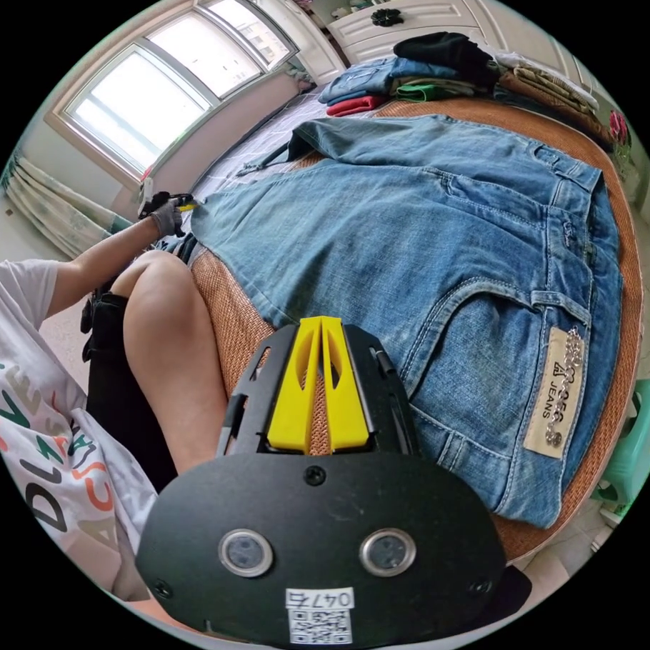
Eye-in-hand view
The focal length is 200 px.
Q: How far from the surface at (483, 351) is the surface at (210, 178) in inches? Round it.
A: 64 inches.
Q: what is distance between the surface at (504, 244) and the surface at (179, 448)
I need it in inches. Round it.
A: 15 inches.
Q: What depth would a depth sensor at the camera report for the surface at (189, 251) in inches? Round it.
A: 20 inches.
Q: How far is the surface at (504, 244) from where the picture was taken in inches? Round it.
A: 5 inches.
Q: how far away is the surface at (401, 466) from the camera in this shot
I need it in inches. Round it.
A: 2 inches.
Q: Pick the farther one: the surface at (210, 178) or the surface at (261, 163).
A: The surface at (210, 178).
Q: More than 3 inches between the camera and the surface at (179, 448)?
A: Yes.
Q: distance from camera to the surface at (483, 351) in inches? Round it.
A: 5 inches.
